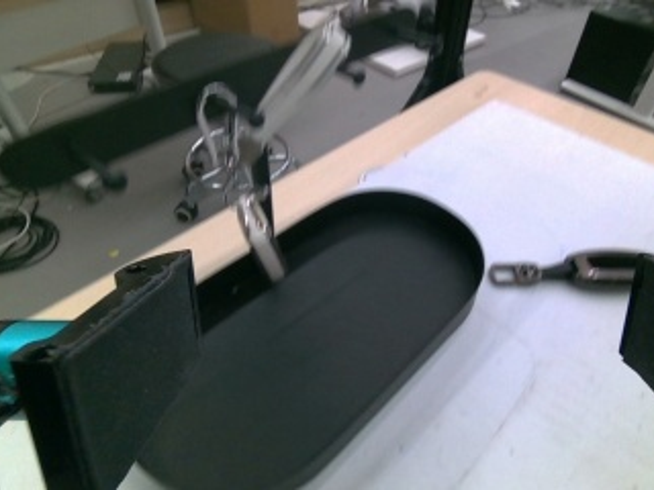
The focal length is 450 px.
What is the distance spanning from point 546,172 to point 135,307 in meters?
0.501

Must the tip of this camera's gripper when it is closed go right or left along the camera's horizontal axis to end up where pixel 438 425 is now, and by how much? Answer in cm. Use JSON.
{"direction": "right", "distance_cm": 5.4}

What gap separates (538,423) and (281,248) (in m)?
0.236

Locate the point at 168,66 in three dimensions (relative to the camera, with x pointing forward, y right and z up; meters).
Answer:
(1.116, -0.383, 0.436)

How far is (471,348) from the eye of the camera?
327mm

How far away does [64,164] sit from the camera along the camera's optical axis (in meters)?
0.194

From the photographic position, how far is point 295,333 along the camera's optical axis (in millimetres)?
340

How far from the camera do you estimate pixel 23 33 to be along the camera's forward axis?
4.899 feet

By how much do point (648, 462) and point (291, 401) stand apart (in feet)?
0.769

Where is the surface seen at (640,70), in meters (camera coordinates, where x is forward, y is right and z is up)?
(1.648, 1.246, 0.696)

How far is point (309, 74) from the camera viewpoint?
0.228 metres

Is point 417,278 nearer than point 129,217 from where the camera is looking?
Yes

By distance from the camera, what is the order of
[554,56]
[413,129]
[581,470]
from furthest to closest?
[554,56]
[413,129]
[581,470]

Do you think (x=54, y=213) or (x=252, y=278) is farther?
(x=54, y=213)

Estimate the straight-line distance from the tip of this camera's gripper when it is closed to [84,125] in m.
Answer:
0.156

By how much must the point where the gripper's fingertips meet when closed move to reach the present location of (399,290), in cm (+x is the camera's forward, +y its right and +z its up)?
(25.3, 4.1, -3.1)

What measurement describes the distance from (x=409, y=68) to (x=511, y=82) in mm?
1487

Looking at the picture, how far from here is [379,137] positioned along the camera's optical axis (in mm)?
566

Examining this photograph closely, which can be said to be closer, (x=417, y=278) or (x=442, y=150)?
(x=417, y=278)

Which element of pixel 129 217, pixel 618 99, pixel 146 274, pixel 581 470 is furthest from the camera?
pixel 618 99

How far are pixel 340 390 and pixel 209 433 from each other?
8.8cm

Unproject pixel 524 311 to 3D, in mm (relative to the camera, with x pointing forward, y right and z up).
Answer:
(349, 161, -54)

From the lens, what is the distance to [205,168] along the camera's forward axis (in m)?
1.460

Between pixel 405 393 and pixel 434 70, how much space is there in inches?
50.09

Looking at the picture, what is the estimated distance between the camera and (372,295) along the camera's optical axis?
0.364 metres

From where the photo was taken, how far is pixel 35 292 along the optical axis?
1.203 meters

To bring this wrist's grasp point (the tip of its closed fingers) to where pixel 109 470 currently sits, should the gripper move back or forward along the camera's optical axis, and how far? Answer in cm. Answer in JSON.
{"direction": "back", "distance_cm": 4.7}
